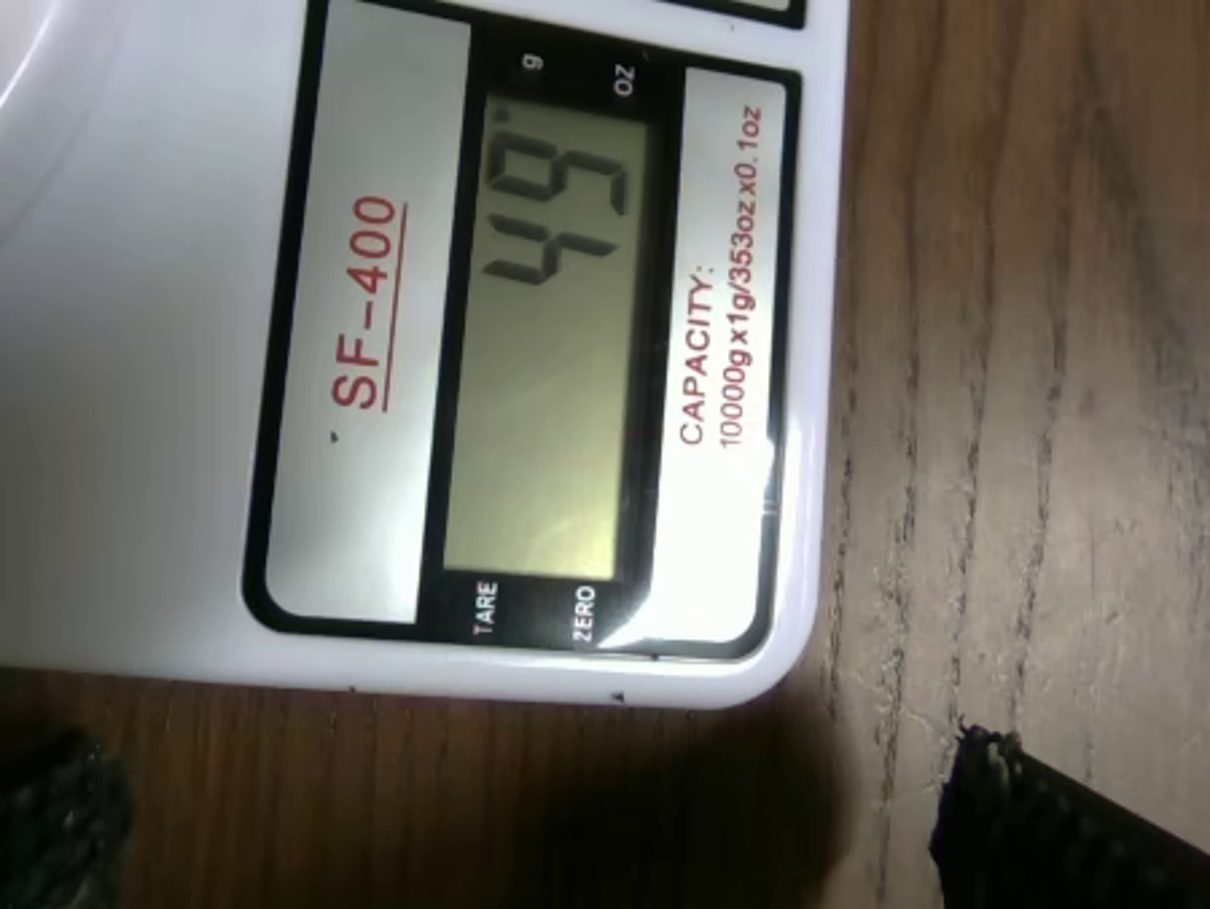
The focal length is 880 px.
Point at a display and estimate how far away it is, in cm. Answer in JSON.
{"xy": [555, 254], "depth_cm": 9.7}
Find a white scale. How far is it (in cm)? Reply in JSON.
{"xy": [251, 324], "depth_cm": 9.0}
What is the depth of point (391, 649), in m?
0.09
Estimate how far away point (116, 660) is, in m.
0.09
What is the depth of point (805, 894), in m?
0.11
